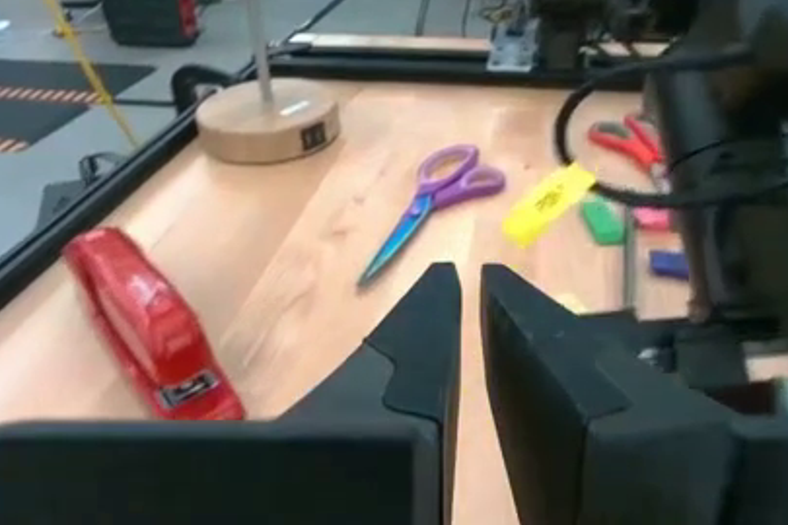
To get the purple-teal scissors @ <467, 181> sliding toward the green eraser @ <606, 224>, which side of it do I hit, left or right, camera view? left
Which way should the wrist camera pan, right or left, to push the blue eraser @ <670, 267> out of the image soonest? left
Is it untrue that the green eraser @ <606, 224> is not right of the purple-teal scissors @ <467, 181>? yes
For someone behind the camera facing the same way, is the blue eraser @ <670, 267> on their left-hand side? no
